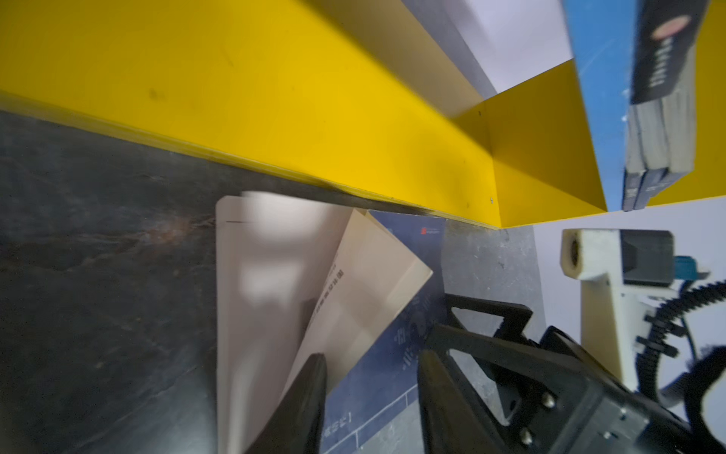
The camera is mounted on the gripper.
Tell me the gap between the fingertips and the blue board at 376,390. In mm, please. Just the number. 85
